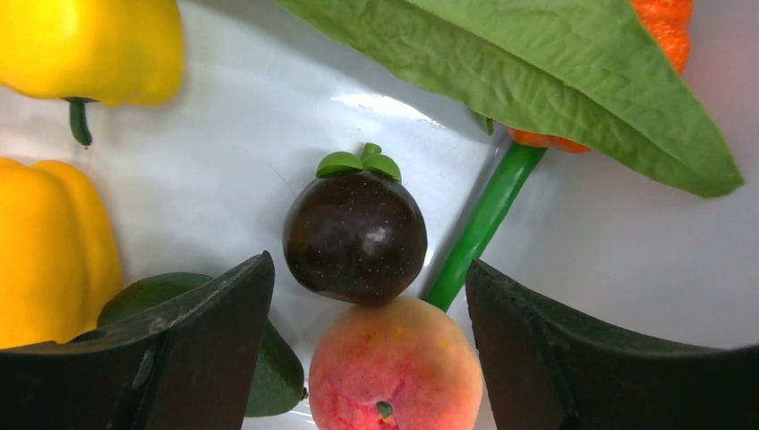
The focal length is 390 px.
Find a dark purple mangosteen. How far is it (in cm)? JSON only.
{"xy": [354, 235], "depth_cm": 15.2}
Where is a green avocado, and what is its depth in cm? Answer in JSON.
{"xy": [268, 362], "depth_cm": 17.9}
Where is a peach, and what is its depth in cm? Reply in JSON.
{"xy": [395, 366], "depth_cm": 15.5}
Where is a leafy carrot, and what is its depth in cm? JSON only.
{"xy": [662, 23], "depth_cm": 13.1}
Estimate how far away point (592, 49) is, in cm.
13.1
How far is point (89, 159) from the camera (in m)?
0.19
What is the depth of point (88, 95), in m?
0.13
